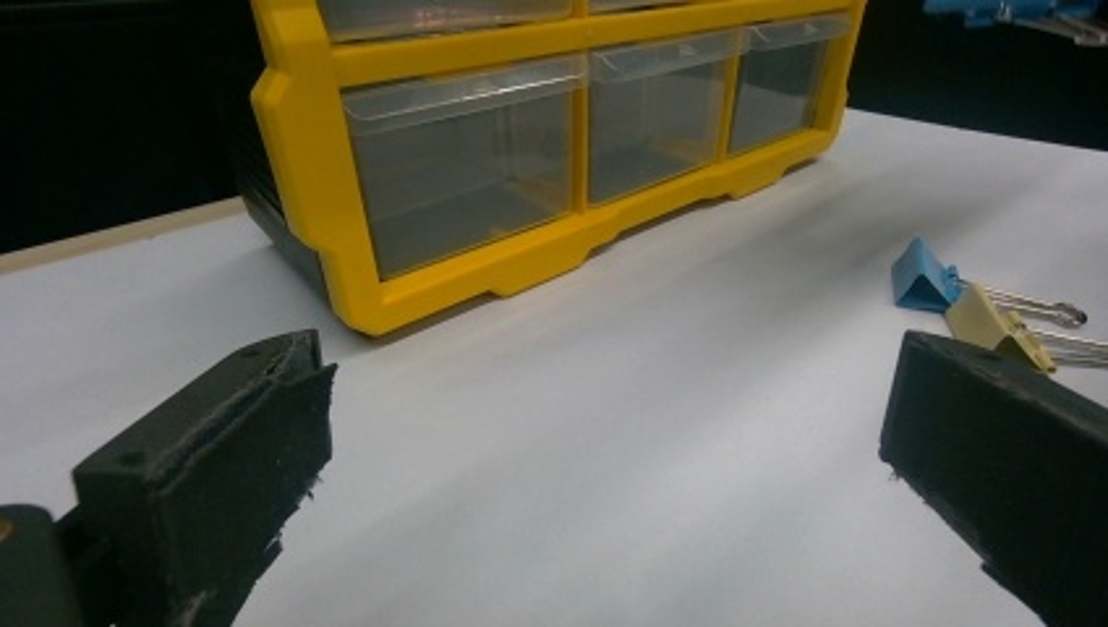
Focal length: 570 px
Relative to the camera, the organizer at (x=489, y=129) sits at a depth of 0.250 metres.
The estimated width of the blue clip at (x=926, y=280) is 0.034 metres.
